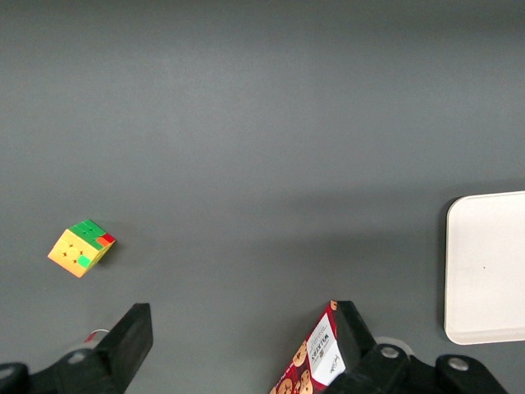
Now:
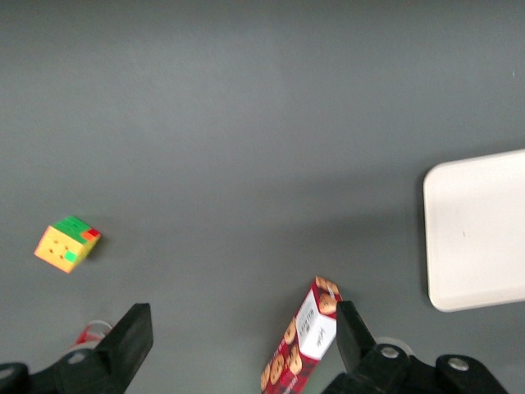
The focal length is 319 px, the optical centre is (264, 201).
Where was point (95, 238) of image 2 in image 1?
[110, 244]
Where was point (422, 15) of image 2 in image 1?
[458, 47]
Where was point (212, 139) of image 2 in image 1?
[238, 153]
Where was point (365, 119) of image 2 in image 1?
[394, 145]
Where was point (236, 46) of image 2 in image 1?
[271, 63]
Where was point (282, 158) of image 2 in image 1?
[307, 177]
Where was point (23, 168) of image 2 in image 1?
[44, 168]
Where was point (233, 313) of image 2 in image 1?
[243, 331]
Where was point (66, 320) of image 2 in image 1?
[70, 326]
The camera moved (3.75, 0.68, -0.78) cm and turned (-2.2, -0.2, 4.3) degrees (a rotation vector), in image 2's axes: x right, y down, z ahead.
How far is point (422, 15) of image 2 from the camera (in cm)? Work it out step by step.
Same point in image 1: (458, 47)
Lens distortion: small
Corrected for the turn = (458, 47) rotated by (2.2, 0.2, -4.3) degrees = (451, 17)
Shift in x = 451 − 422 = 29 px
Pixels from centre = 451 − 264 = 187 px
Depth = (focal length × move right − pixels from centre × move ahead) ÷ shift = (319 × 3.75 − 187 × (-0.78)) ÷ 29 = (1196.25 − (-145.86)) ÷ 29 = 1342.11 ÷ 29 = 46.3 cm
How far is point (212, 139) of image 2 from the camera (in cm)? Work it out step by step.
Same point in image 1: (238, 153)
Lens distortion: small
Corrected for the turn = (238, 153) rotated by (2.2, 0.2, -4.3) degrees = (235, 142)
Shift in x = 235 − 212 = 23 px
Pixels from centre = 235 − 264 = -29 px
Depth = (focal length × move right − pixels from centre × move ahead) ÷ shift = (319 × 3.75 − (-29) × (-0.78)) ÷ 23 = (1196.25 − 22.62) ÷ 23 = 1173.63 ÷ 23 = 51.0 cm
